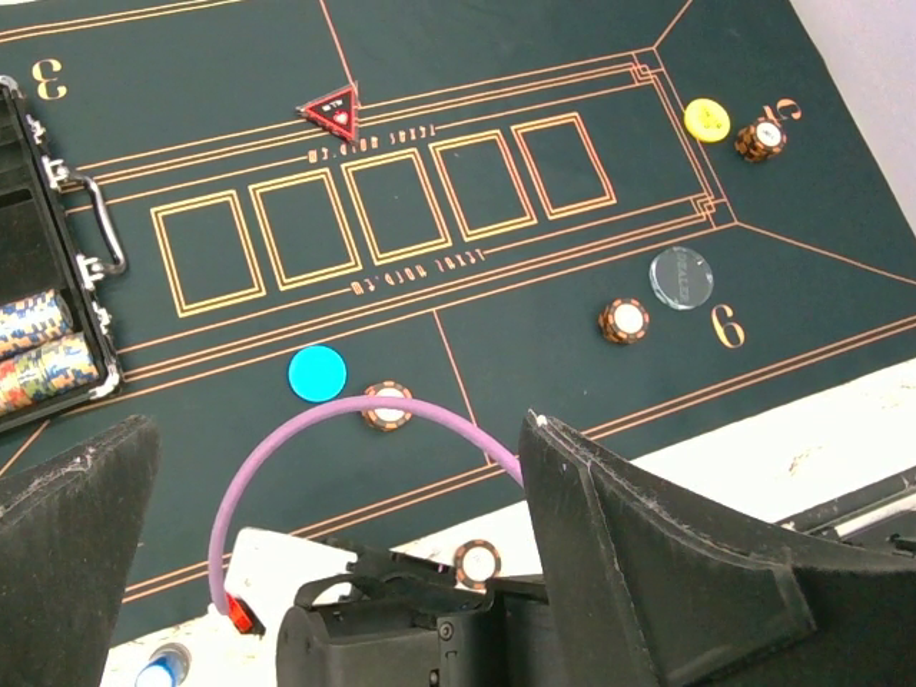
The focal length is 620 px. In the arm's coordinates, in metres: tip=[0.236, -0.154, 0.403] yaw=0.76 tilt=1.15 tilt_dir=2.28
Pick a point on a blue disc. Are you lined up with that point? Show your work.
Blue disc: pixel (318, 365)
Where the gripper would land if lowered vertically: (301, 500)
Offset right in the picture ≈ 0.011 m
Offset up in the picture ≈ 0.115 m
Picture right, in the arm's axes = (cos(yaw), sin(yaw)) = (cos(0.76), sin(0.76)) = (0.725, 0.689)
Picture up, in the arm's axes = (-sin(yaw), cos(yaw)) = (-0.689, 0.725)
Move = offset right * picture right + offset up * picture up = 0.011 * (0.725, 0.689) + 0.115 * (-0.689, 0.725) = (-0.071, 0.091) m
New position = tip + move = (0.236, -0.154) + (-0.071, 0.091) = (0.165, -0.063) m
Length of the move = sqrt((-0.071)^2 + 0.091^2) = 0.115 m
Lined up (within 0.02 m)? 0.115 >= 0.02, so no
